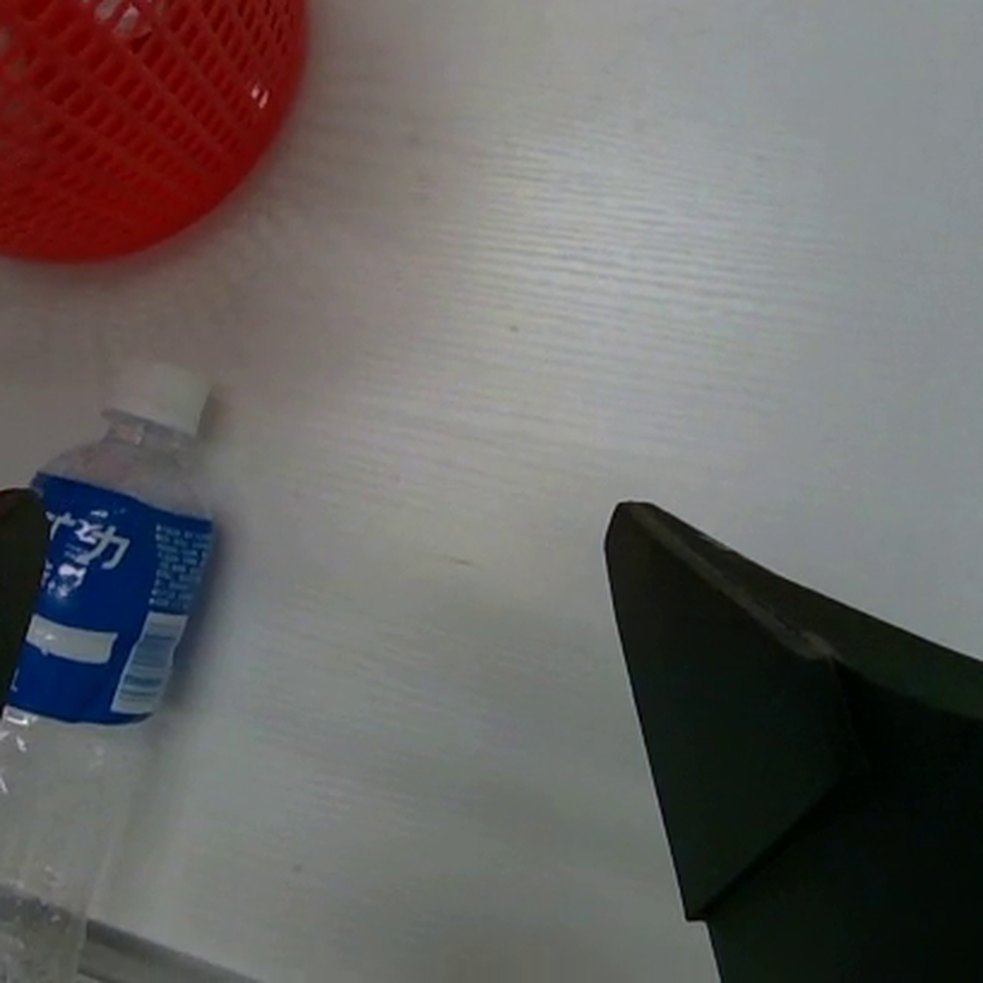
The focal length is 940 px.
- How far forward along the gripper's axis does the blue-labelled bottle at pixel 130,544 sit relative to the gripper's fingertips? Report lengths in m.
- 0.073 m
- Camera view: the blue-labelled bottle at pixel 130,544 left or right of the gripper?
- left
